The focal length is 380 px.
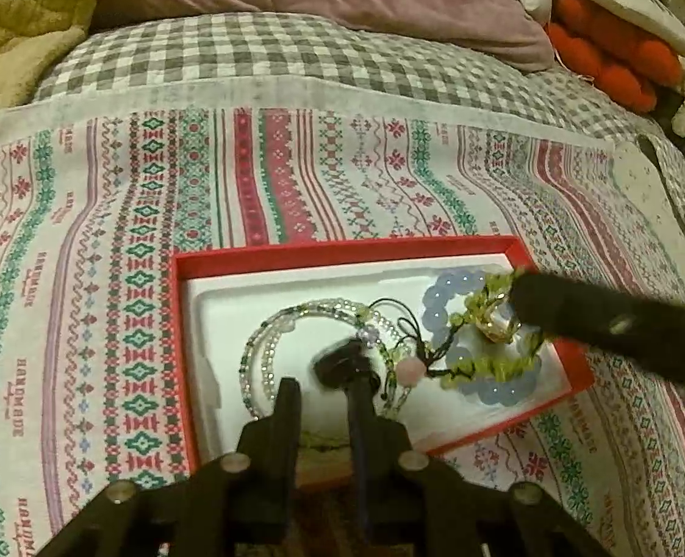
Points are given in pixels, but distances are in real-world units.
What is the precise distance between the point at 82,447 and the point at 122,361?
0.047 m

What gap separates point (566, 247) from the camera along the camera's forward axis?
0.286m

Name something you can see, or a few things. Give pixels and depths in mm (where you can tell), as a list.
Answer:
- dark cord charm (339, 365)
- patterned cloth (64, 290): 163 mm
- blue bead bracelet (453, 288)
- red box (183, 304): 134 mm

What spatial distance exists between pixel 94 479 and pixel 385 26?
1.983ft

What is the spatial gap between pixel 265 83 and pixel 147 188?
0.124 m

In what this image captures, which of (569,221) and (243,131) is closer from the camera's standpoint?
(243,131)

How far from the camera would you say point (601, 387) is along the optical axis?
0.679ft

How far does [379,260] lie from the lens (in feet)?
0.570

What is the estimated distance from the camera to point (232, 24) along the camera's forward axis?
33.6 cm

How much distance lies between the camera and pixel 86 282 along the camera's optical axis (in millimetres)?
170

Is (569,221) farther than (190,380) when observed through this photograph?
Yes

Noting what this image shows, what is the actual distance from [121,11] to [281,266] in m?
0.470

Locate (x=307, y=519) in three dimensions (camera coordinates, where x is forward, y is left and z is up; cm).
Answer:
(13.5, 1.4, -10.2)

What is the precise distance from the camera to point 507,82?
42.6 cm

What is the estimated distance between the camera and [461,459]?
0.545 feet

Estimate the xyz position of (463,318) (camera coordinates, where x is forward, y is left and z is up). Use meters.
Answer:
(0.168, -0.056, -0.018)

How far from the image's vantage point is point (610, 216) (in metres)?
0.340

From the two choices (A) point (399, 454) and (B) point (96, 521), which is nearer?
(B) point (96, 521)
